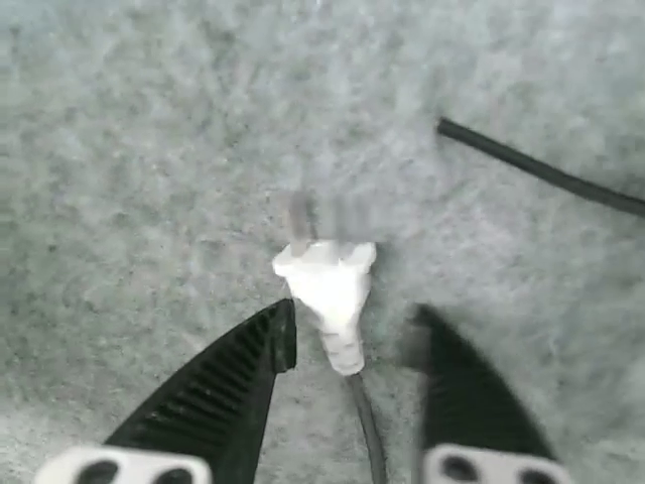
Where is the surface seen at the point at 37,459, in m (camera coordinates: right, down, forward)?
(-0.125, 0.092, 0.192)

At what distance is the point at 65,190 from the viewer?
0.130 metres

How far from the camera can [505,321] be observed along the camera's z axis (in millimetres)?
128

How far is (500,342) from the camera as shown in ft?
0.432

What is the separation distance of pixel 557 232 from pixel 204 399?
0.092 meters

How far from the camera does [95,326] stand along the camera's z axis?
0.499 feet

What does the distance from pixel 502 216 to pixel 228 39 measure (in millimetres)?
78

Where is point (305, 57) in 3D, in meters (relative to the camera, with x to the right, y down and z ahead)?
(-0.006, -0.042, 0.104)

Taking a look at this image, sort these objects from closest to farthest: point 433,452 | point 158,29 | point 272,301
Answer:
point 433,452 → point 158,29 → point 272,301

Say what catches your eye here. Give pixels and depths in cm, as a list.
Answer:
- white two-prong plug (328,280): 12.2 cm

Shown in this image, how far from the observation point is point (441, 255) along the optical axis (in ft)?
0.400

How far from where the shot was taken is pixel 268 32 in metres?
0.103

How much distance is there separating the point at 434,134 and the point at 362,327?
2.38 inches

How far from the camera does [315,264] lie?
0.404ft

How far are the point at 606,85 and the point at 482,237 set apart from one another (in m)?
0.043

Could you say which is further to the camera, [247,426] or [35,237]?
[35,237]

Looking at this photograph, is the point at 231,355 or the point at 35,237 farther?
the point at 35,237

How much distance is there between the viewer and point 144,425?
3.32 inches
